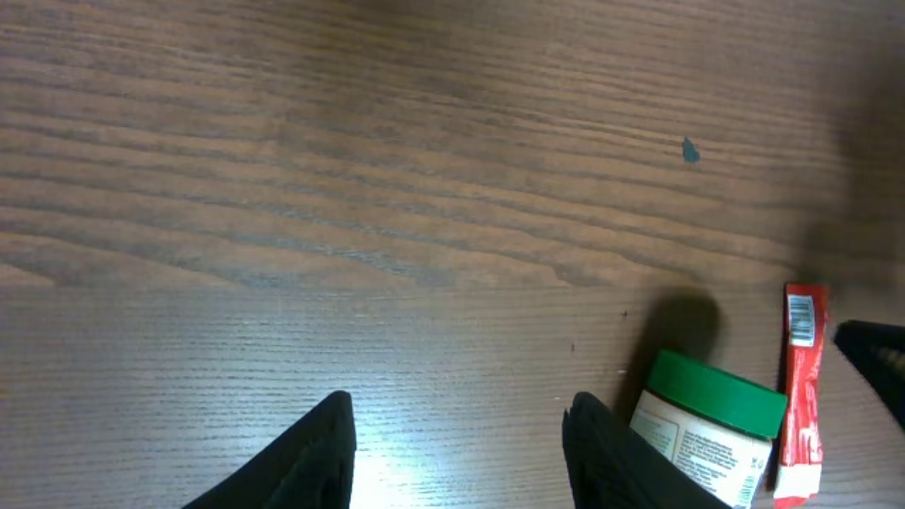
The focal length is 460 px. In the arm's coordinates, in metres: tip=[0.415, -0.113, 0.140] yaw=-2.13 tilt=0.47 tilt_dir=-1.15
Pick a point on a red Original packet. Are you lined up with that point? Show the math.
Red Original packet: at (806, 296)
Spot straight below the gripper: (375, 299)
Offset right in the image ≈ 0.286 m
Offset up in the image ≈ -0.008 m
Image right, in the arm's axes = (cos(yaw), sin(yaw)) = (cos(-2.13), sin(-2.13)) = (-0.531, -0.848)
Image up, in the arm's axes = (-sin(yaw), cos(yaw)) = (0.848, -0.531)
Move = offset right * image right + offset up * image up = 0.286 * (-0.531, -0.848) + (-0.008) * (0.848, -0.531) = (-0.159, -0.238) m
Goal = tip + move = (0.415, -0.113) + (-0.159, -0.238) = (0.256, -0.351) m
Distance to move = sqrt((-0.159)^2 + (-0.238)^2) = 0.286 m
Lined up (within 0.02 m)? 0.286 >= 0.02, so no
